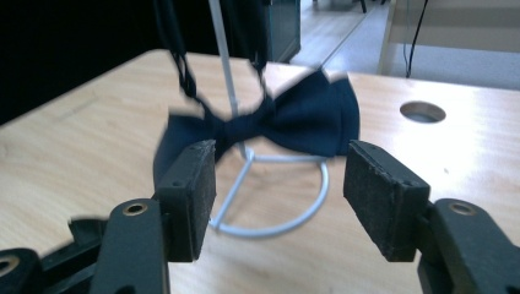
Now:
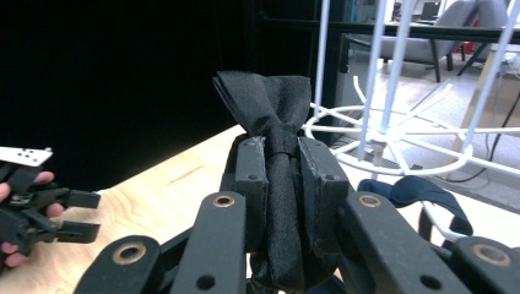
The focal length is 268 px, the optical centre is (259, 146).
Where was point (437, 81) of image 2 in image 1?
[363, 12]
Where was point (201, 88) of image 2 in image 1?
[112, 39]
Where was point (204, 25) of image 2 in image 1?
out of view
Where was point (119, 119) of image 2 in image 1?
[10, 84]
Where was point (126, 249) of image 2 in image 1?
on the gripper
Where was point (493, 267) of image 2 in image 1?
on the gripper
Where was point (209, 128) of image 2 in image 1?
hidden
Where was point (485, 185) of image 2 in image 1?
hidden
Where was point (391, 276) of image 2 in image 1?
on the gripper
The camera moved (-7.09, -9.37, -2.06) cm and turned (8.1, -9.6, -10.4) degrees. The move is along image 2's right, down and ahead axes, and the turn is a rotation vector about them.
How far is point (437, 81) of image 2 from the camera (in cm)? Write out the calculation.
Match in image 1: (363, 12)
Lens distortion: small
Without the rotation = (363, 12) rotated by (-8.1, 9.6, 10.4) degrees = (432, 72)
Disparity in y = 72 - 81 = -9 px, too small to triangulate
Estimated depth ≈ 268.8 cm
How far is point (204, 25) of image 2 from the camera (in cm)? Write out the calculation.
Match in image 1: out of view, so can't triangulate
Estimated depth ≈ 119.4 cm
